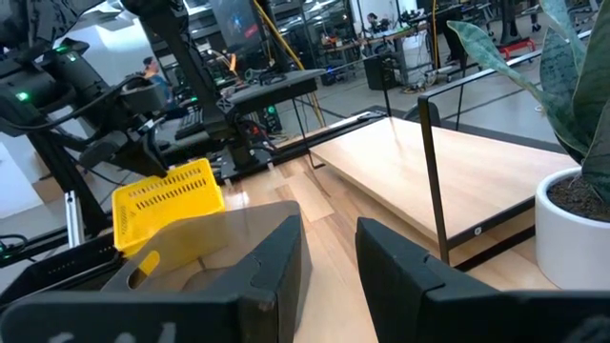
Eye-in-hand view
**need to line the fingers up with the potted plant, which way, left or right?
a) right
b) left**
a

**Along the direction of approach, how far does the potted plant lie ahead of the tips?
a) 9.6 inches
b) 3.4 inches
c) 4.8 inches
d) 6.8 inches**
c

